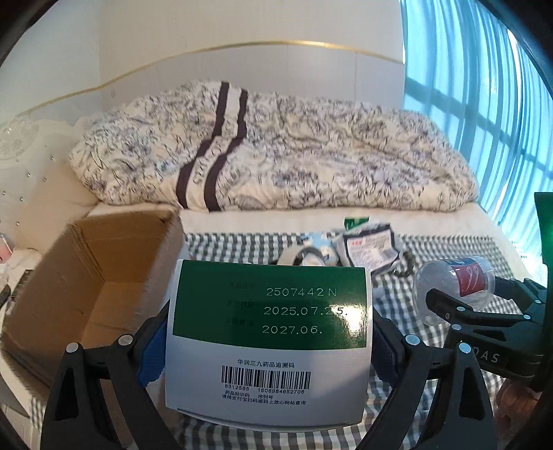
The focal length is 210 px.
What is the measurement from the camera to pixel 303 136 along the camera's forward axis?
2.275 feet

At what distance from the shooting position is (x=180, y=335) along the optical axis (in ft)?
0.273

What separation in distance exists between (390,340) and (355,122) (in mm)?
817

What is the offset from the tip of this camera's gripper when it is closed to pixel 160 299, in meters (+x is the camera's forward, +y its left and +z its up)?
(0.049, 0.102, -0.024)

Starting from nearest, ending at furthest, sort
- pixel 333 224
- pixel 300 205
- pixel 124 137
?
pixel 333 224
pixel 300 205
pixel 124 137

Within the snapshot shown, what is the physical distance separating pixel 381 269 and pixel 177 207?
53.2 centimetres

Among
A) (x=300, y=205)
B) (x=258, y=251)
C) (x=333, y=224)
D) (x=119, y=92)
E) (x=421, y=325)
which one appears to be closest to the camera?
(x=421, y=325)

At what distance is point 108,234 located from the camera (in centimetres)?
26.9

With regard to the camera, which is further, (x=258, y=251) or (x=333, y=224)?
(x=333, y=224)

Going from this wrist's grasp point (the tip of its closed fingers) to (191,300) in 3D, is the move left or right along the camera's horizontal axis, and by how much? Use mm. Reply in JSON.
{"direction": "left", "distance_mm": 34}

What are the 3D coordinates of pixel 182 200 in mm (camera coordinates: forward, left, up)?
(542, 232, 101)

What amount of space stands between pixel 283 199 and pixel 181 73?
1111mm

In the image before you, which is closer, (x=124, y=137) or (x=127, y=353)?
(x=127, y=353)

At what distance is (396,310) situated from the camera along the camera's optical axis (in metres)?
0.287

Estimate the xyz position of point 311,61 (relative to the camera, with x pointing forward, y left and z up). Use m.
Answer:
(0.854, -0.239, 0.964)

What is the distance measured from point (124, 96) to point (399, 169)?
5.339 ft

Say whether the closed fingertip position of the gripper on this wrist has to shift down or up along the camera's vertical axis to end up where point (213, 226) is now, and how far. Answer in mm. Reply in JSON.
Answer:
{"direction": "up", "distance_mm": 60}

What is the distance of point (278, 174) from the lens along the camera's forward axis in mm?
532

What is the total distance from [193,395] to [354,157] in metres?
0.682

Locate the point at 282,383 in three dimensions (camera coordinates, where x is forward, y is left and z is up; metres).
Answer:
(0.073, -0.006, -0.060)

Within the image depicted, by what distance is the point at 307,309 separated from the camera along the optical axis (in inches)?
3.38

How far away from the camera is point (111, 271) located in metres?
0.317

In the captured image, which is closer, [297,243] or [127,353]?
[127,353]

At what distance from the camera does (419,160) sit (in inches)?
21.12

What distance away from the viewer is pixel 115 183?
570mm

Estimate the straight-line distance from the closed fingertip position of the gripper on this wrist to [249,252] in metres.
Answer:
0.285

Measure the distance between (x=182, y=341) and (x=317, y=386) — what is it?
0.062 m
